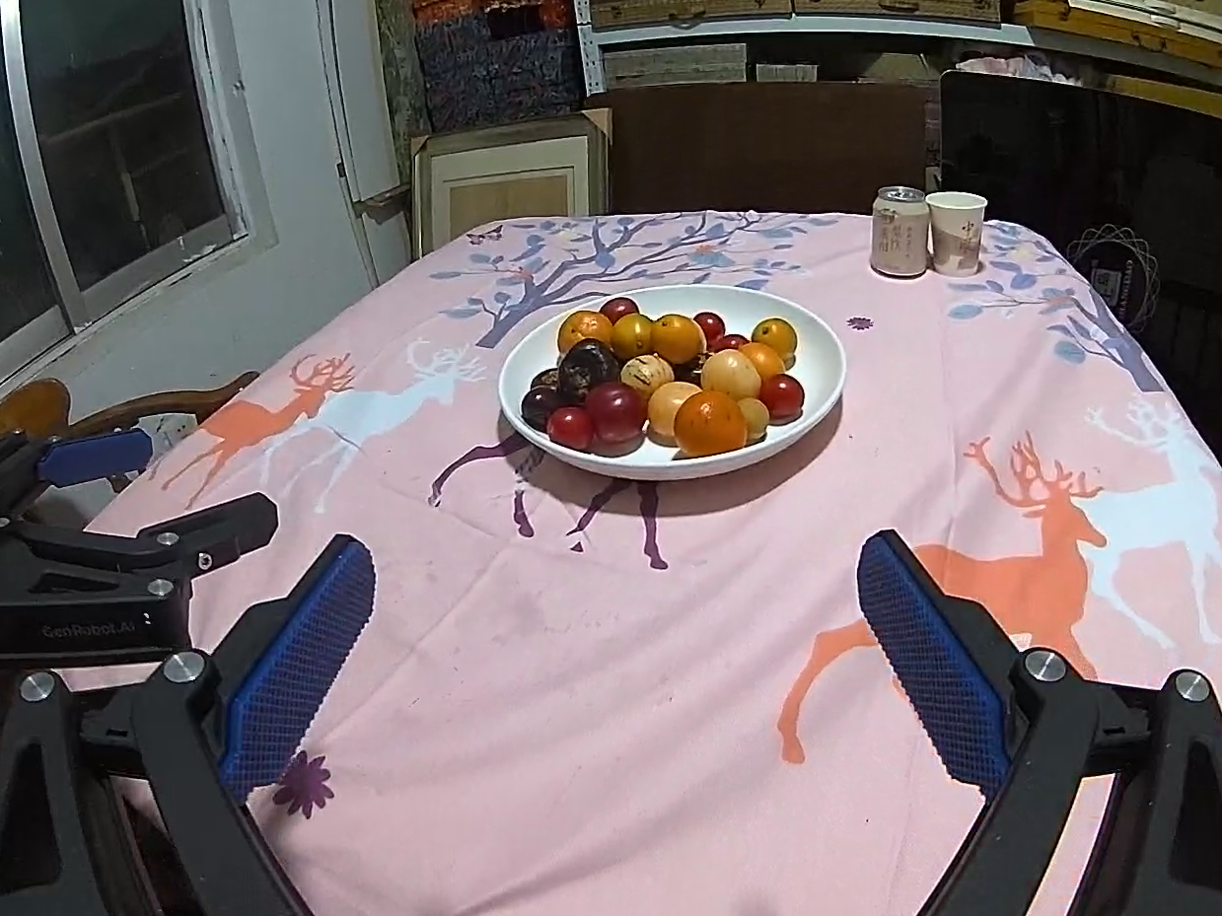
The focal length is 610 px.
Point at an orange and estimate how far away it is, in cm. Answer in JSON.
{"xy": [710, 424], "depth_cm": 35.4}
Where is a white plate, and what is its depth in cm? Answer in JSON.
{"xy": [820, 357], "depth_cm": 44.6}
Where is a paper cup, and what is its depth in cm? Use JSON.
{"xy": [957, 214], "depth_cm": 56.3}
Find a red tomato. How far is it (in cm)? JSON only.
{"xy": [781, 392], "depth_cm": 39.6}
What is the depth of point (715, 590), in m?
0.297
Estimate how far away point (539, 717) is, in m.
0.241
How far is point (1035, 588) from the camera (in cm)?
25.3
